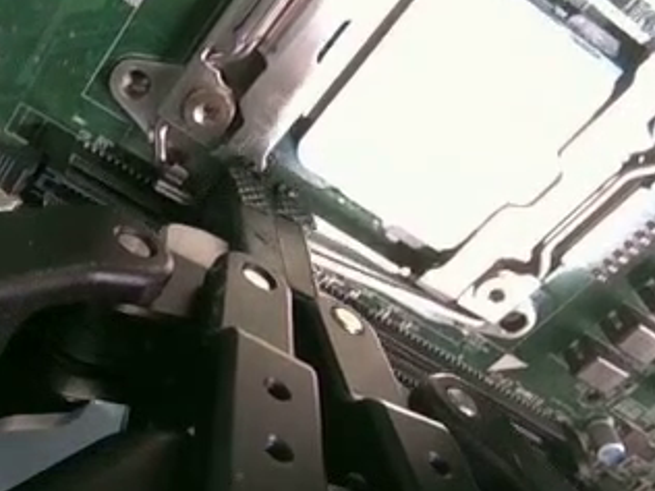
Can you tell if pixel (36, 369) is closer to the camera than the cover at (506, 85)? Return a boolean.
True

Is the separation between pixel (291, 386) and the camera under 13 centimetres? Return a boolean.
True

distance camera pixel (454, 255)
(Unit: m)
0.164 metres

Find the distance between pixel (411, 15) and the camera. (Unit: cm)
13.6 centimetres

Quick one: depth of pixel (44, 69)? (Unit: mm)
142 millimetres

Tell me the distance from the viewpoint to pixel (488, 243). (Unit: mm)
164 millimetres

